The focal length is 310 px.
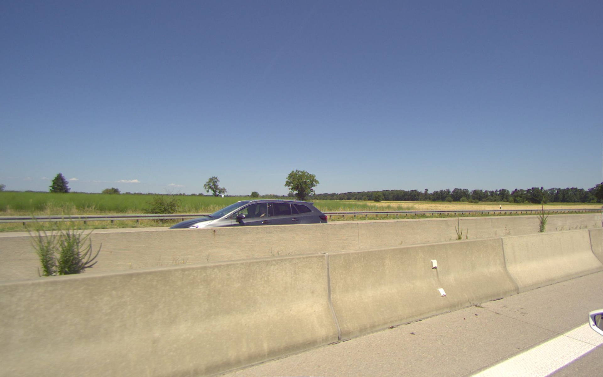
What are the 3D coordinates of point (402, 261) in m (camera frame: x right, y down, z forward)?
(1.26, 0.88, 3.96)

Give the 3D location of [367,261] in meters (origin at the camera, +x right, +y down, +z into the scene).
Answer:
(0.75, 0.80, 3.65)

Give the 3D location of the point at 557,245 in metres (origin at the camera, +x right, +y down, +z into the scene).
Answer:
(5.10, 1.05, 6.21)

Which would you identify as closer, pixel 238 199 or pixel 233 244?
pixel 233 244

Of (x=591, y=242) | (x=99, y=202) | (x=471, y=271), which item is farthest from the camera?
(x=99, y=202)

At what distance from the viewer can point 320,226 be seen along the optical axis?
6000 mm

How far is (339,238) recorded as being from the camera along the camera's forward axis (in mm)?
6199

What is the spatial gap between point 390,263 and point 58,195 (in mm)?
35974

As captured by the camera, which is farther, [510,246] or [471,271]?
[510,246]

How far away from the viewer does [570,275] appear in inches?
228

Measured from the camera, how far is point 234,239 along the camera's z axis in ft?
16.7

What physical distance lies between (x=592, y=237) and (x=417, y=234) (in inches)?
155

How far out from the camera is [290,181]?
233ft

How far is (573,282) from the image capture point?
543cm

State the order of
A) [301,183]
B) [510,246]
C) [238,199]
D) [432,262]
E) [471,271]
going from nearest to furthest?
1. [432,262]
2. [471,271]
3. [510,246]
4. [238,199]
5. [301,183]

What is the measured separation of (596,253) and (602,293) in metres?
2.90

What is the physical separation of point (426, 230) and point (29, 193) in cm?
3557

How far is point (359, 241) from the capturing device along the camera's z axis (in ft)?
21.1

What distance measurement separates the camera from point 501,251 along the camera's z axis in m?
5.13

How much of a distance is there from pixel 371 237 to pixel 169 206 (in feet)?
74.8

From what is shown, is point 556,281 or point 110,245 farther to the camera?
point 556,281

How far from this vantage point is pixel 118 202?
2711 centimetres

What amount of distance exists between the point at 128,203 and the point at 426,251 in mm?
29050
